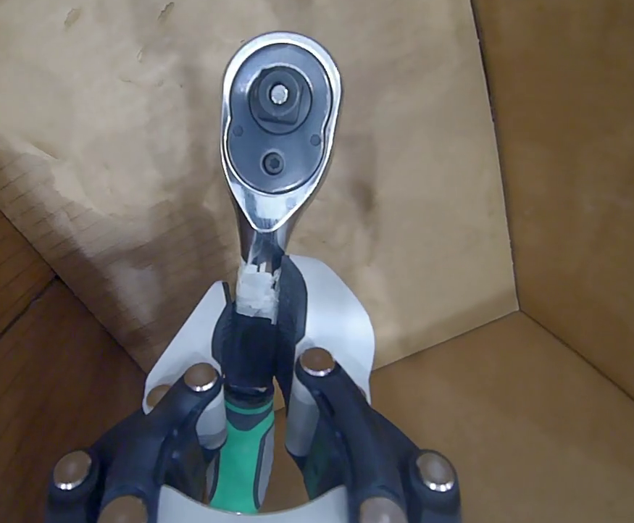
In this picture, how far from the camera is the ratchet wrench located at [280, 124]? About 8.7 centimeters from the camera.
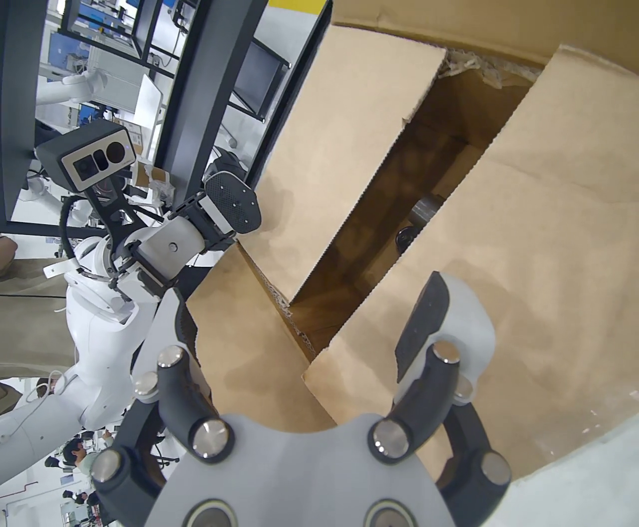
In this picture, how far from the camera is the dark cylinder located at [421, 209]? About 26.3 centimeters from the camera.
